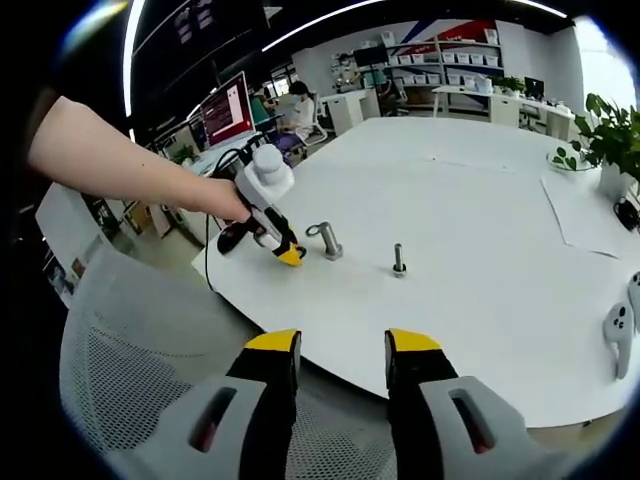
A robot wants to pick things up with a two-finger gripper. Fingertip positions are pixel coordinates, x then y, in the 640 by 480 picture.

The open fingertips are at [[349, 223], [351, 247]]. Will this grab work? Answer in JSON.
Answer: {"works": false, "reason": "misses"}

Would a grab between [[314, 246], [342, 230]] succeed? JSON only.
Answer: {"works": true}

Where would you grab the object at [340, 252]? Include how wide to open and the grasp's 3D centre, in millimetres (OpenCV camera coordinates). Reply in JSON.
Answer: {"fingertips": [[317, 244], [341, 234]], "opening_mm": 41, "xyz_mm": [-8, -1, 348]}

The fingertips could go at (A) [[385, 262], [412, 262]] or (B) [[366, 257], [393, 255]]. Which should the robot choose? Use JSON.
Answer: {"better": "A", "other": "finger_hits_object"}

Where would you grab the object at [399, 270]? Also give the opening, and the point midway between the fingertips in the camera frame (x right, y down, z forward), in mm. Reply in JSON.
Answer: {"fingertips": [[383, 262], [414, 260]], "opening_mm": 44, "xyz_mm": [91, 30, 287]}

